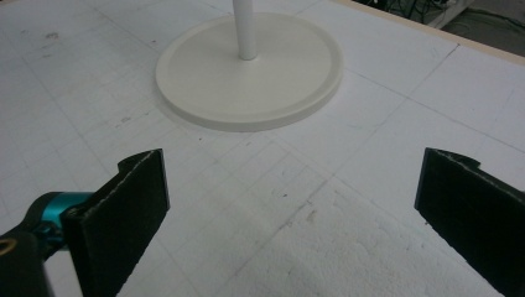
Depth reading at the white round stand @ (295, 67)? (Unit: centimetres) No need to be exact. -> 28
